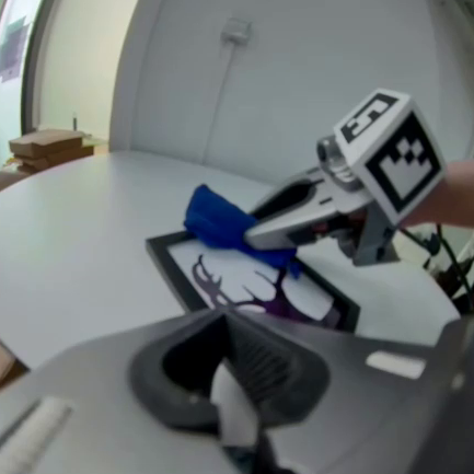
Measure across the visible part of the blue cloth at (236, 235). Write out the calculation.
True size ≈ 14.9 cm
Edges: (189, 204), (297, 275)
Size in pixels = √((297 − 189)² + (275 − 204)²) = 129 px
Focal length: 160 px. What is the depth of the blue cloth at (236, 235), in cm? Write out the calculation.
Distance = focal length × true size ÷ size in pixels = 160 × 14.9 ÷ 129 = 18.5 cm
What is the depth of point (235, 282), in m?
0.150
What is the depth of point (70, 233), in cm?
15.1
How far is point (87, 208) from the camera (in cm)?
19.7
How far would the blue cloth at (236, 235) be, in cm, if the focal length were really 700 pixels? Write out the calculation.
Distance = focal length × true size ÷ size in pixels = 700 × 14.9 ÷ 129 = 80.9 cm
